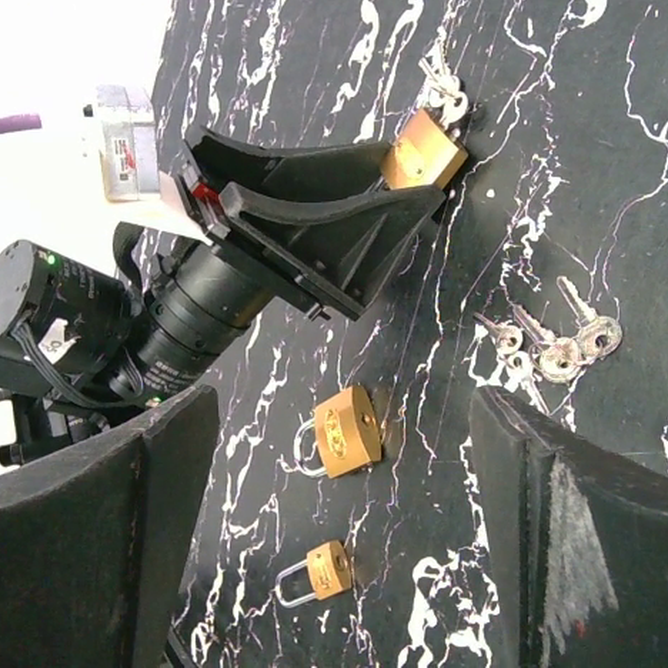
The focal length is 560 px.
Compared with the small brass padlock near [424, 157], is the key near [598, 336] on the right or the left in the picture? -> Right
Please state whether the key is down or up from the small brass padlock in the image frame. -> Down
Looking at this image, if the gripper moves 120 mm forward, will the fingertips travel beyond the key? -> Yes
